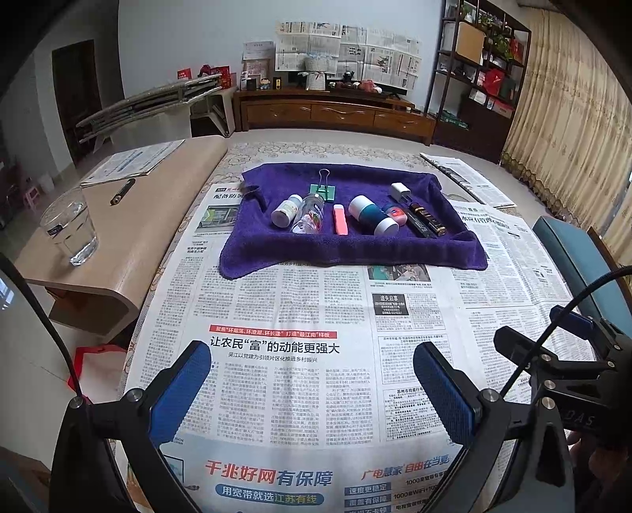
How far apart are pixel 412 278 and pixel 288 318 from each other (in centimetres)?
16.7

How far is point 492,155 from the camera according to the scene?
6.461 ft

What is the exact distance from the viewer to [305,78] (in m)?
1.555

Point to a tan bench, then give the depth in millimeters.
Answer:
(130, 233), 270 millimeters

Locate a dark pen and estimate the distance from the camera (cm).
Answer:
(123, 191), 32.6 cm

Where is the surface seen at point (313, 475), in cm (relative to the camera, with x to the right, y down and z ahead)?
(0.1, 17.1, 15.5)

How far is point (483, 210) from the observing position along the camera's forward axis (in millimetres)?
423

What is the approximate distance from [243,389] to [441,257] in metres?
0.296

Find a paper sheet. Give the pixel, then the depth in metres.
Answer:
(134, 162), 0.425 metres

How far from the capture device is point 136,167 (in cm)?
40.3

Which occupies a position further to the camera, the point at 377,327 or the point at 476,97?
the point at 476,97

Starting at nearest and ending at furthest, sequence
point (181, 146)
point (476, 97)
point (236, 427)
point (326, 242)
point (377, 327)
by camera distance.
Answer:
point (236, 427)
point (377, 327)
point (326, 242)
point (181, 146)
point (476, 97)

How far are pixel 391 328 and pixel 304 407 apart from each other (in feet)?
0.409

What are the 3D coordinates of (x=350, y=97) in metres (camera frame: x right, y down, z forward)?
(0.329, -1.507, 1.640)

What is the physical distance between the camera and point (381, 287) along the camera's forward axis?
0.287m

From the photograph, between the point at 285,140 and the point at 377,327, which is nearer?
the point at 377,327

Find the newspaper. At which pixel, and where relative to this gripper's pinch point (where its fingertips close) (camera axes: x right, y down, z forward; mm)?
[300, 379], offset (-10, 63, 83)

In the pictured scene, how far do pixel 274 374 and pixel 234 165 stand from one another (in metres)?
0.459

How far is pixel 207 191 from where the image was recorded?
413 mm

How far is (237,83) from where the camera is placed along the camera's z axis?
1.673 m

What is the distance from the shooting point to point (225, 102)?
1.555 meters
